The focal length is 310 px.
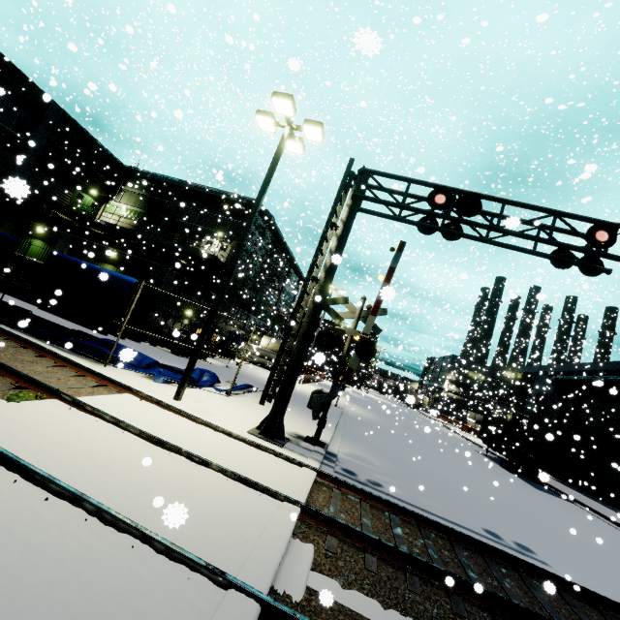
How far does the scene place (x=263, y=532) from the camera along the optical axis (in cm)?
433

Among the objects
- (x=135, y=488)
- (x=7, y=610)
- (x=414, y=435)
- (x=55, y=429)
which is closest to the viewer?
(x=7, y=610)

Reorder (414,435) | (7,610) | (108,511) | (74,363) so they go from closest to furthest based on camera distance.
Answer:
1. (7,610)
2. (108,511)
3. (74,363)
4. (414,435)

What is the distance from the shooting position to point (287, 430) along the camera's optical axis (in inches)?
412

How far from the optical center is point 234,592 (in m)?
3.14

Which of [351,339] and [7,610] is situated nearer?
[7,610]

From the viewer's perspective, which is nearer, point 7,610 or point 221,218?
point 7,610

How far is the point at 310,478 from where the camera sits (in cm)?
691

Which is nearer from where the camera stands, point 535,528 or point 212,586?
point 212,586

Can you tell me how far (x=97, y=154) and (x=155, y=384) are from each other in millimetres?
30072

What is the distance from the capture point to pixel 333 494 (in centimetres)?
688

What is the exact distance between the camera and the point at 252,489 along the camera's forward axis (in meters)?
5.50

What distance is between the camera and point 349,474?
9156 millimetres

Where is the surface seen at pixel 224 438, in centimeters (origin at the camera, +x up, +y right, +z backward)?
(-312, -209, -755)

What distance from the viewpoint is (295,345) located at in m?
9.29

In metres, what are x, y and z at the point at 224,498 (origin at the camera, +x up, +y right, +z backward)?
(-2.97, -1.35, -4.88)

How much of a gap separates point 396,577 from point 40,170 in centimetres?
3562

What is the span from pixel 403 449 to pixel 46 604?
16.3m

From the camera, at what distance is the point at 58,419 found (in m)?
5.46

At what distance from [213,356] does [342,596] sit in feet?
77.0

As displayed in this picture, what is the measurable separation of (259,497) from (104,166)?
36818 mm

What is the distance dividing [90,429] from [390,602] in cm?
553

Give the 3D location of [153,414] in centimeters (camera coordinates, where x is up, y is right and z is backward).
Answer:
(-250, -375, -743)
